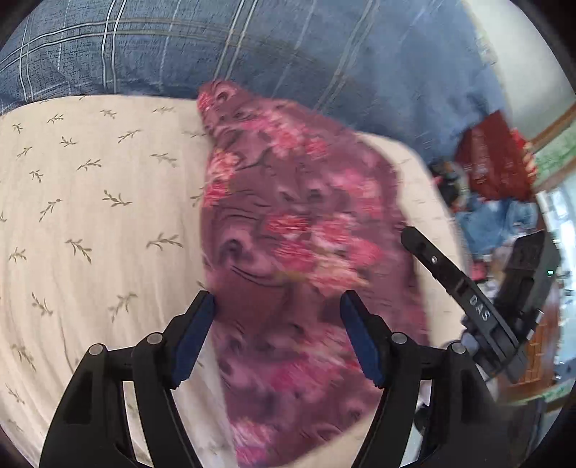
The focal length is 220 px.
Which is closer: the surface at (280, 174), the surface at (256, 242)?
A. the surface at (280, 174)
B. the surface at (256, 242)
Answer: B
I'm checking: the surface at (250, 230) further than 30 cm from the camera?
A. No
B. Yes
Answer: A
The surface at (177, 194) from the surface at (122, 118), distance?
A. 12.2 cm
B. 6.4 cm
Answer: A
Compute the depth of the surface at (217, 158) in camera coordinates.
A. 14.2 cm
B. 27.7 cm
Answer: A
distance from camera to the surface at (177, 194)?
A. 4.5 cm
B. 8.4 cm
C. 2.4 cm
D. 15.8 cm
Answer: D
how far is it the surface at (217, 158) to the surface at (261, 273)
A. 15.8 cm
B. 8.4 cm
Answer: B
